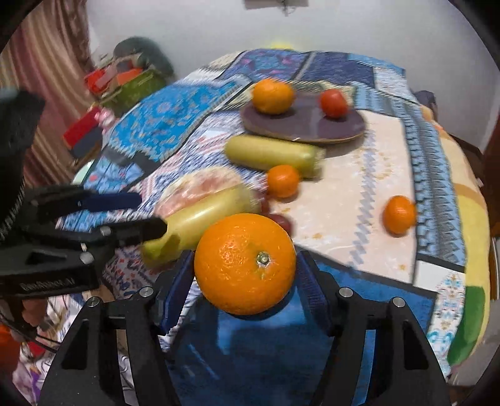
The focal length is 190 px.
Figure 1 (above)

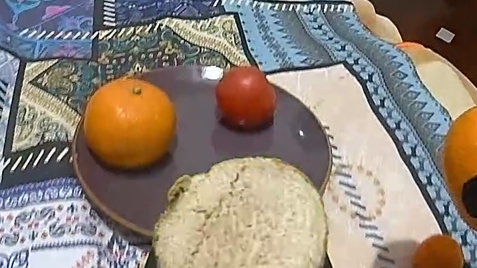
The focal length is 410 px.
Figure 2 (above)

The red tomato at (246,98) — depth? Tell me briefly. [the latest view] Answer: I'd say 32.2 centimeters.
